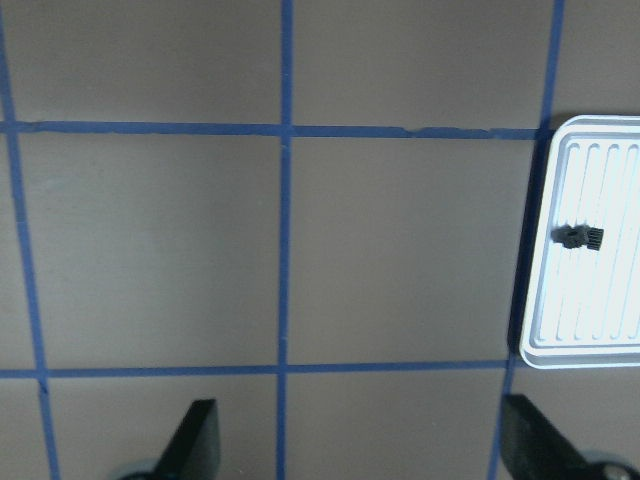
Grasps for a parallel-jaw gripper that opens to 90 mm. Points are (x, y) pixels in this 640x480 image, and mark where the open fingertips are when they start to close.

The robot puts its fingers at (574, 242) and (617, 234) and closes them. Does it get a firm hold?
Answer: No

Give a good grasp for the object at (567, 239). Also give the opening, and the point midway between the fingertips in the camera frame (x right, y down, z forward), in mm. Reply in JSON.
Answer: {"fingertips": [[576, 256], [585, 215]], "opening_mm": 41, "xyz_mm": [255, -4, 457]}

